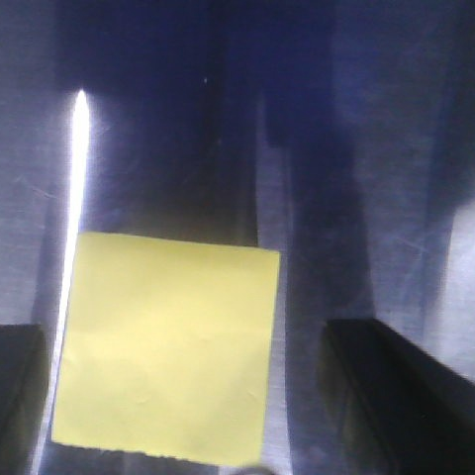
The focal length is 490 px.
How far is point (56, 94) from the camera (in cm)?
21.1
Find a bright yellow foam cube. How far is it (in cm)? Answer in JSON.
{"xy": [168, 346], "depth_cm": 14.4}
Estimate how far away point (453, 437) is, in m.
0.069
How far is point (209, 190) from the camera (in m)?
0.205
